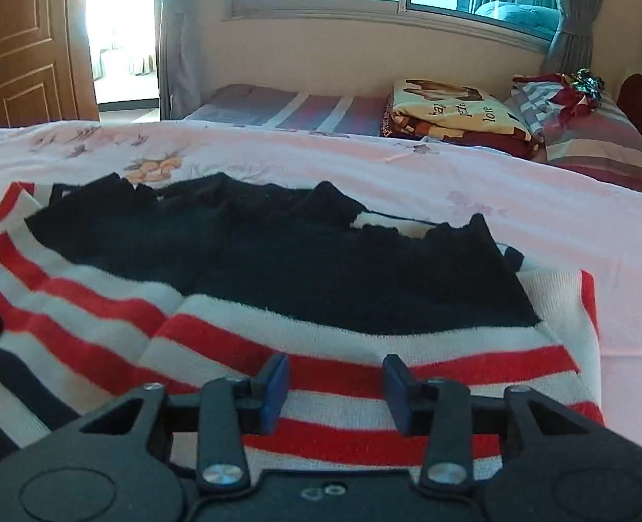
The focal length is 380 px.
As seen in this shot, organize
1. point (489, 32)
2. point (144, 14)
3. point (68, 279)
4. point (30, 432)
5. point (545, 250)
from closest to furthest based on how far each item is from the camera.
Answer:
1. point (30, 432)
2. point (68, 279)
3. point (545, 250)
4. point (489, 32)
5. point (144, 14)

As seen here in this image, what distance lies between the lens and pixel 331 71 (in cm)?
163.7

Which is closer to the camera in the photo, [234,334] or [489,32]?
[234,334]

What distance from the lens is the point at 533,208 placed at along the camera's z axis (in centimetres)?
31.7

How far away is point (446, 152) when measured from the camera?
1.297ft

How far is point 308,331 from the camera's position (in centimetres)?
18.4

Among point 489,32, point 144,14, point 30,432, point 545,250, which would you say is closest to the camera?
point 30,432

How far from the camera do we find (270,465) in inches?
5.33

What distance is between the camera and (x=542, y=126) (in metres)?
1.061

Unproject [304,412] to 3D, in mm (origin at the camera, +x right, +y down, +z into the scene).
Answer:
(-7, 64, 153)

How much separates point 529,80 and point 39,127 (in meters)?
1.657

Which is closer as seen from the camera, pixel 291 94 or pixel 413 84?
pixel 413 84

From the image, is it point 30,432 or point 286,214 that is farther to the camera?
point 286,214

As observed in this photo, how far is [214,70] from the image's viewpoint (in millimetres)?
1720

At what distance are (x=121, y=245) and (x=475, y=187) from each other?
311mm

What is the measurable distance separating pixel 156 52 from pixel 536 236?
196.8 cm

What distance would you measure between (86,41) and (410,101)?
7.105 feet

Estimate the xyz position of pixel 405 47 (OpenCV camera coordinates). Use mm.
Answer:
(377, -982, 1517)

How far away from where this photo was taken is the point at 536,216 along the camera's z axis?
0.307m

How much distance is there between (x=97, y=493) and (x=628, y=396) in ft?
0.827

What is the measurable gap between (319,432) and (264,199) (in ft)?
0.634

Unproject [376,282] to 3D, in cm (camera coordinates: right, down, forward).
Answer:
(3.2, 1.2, 21.8)

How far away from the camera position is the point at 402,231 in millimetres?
265
